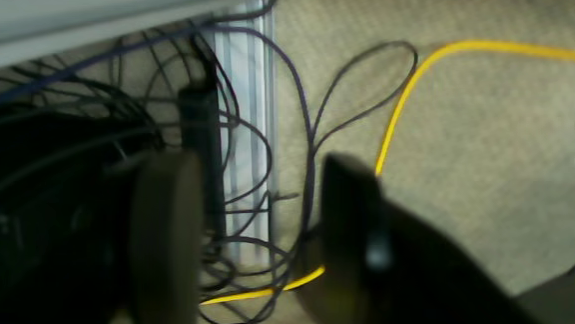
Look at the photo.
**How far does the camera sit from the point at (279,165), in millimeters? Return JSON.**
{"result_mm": 732}

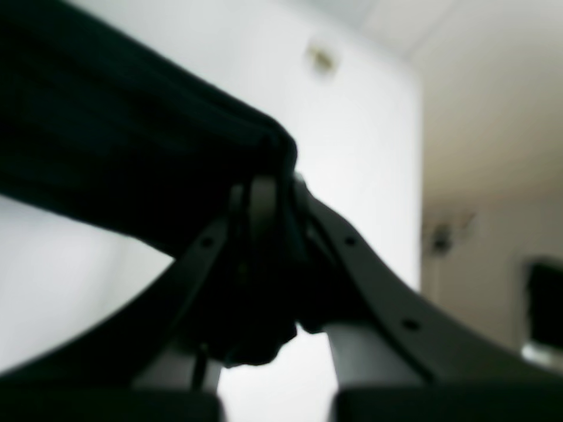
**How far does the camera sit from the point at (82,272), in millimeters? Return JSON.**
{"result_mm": 328}

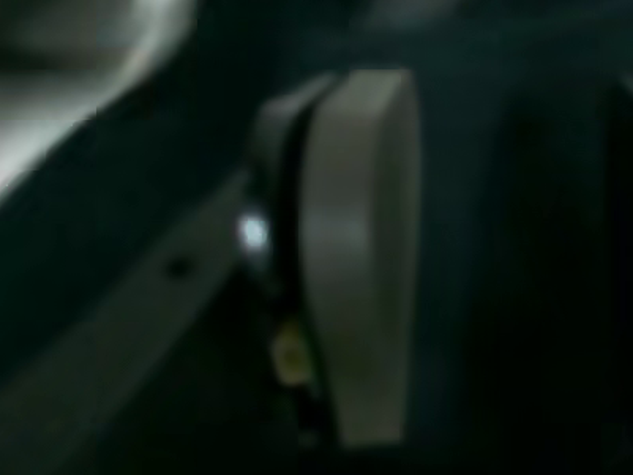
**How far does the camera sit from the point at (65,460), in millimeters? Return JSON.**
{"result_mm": 65}

